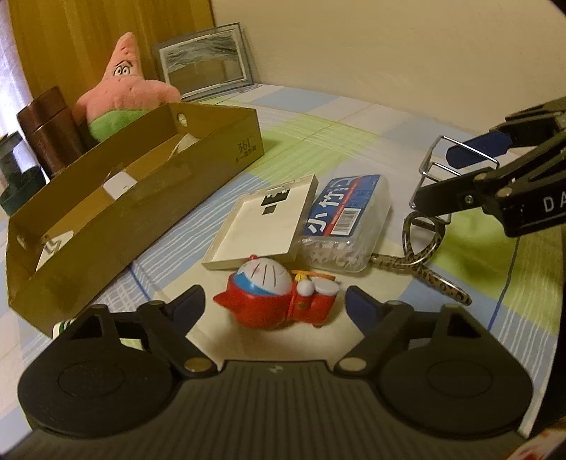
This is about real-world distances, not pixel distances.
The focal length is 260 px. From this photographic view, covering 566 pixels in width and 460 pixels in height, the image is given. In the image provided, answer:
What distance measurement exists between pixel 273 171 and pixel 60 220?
0.329 metres

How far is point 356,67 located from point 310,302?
0.440 meters

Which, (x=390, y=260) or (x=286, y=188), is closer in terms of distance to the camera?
(x=390, y=260)

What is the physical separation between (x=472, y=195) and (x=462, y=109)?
32.9 cm

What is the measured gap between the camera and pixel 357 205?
18.0 centimetres

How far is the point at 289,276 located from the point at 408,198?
0.518 ft

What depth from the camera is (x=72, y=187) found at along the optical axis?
12.22 inches

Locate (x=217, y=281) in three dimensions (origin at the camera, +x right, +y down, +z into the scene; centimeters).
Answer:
(-4.7, 4.5, 20.4)

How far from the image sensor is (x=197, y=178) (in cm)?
26.0

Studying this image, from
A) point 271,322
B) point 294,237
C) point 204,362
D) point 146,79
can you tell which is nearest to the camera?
point 204,362

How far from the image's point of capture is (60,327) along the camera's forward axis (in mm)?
149

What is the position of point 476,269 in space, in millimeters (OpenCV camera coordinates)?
(164, 36, 169)

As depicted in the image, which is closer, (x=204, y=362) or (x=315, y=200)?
(x=204, y=362)

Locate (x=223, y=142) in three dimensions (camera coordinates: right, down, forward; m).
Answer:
(-0.056, -0.087, 0.269)

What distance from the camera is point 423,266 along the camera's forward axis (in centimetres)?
17.2

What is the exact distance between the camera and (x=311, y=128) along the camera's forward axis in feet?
1.223

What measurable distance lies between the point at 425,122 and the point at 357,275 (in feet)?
1.049

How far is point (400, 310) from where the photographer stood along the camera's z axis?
0.089 meters

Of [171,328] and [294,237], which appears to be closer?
[171,328]

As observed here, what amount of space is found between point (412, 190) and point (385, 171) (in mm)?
43

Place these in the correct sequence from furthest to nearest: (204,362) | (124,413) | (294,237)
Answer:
(294,237), (204,362), (124,413)

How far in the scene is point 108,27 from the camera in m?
0.370

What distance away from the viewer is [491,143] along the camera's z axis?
13.8 cm
